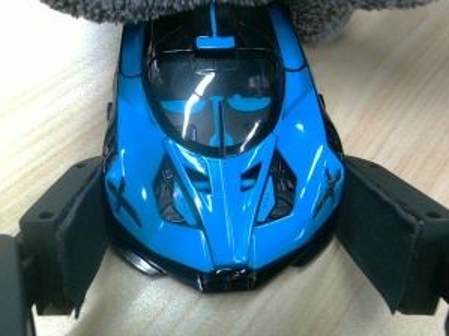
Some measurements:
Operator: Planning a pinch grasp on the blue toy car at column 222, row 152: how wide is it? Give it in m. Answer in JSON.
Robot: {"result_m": 0.061}
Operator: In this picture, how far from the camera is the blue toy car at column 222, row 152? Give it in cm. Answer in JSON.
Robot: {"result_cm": 8.2}
